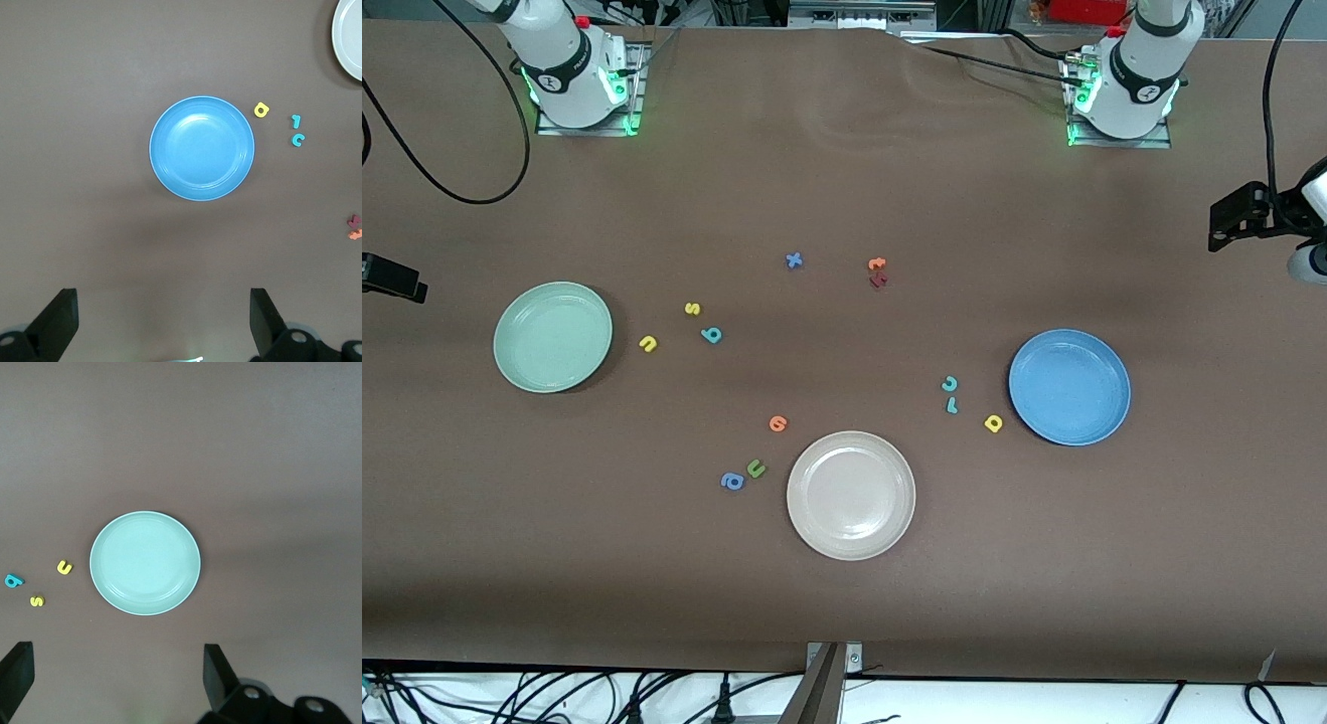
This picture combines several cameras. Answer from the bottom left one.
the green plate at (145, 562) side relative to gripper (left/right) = right
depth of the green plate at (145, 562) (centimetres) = 54.4
